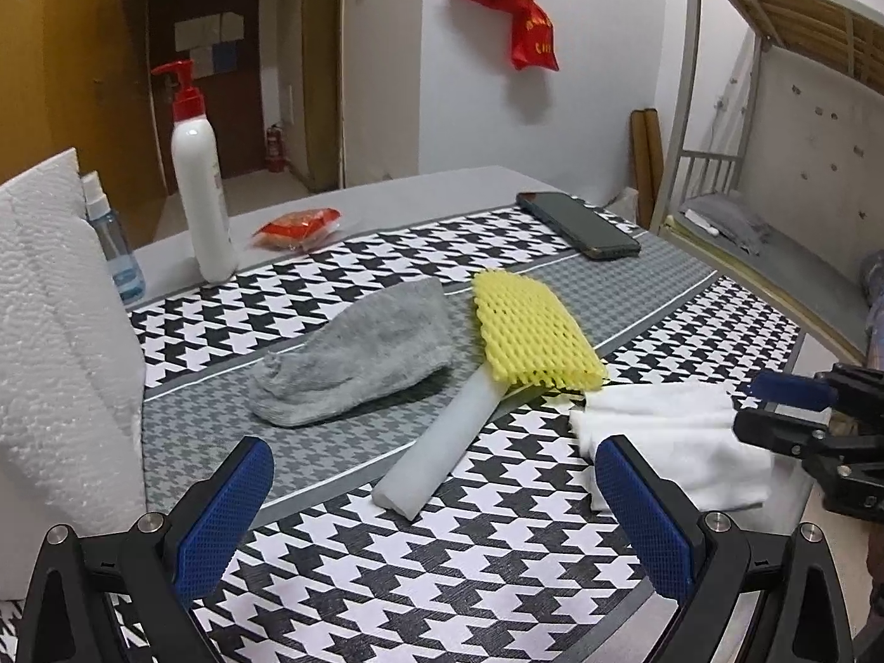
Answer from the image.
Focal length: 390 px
In this photo, which edge of the grey sock at [389, 339] faces toward the dark phone at [569, 216]: right or left?
(A) left (B) right
Answer: B
Reading the photo as a north-up map, which of the grey sock at [389, 339] or the white foam tube at [417, 474] would you reach first when walking in from its northern edge?
(A) the white foam tube (B) the grey sock
Answer: B
Suppose a toss meant for the white foam tube at [417, 474] hit the dark phone at [569, 216] instead. Did it go wide to the right or left of the target, as seen by the camera?
(A) right (B) left
Answer: A
